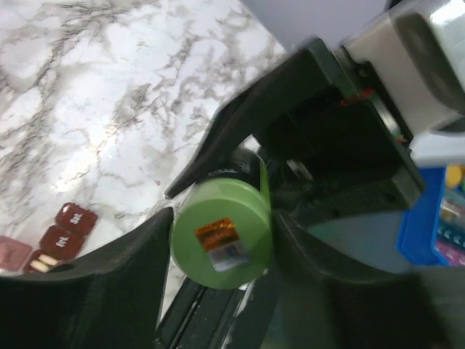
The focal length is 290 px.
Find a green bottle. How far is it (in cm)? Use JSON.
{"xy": [221, 239], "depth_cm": 12.9}
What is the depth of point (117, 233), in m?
0.36
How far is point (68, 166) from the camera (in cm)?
35.2
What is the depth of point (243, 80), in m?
0.53
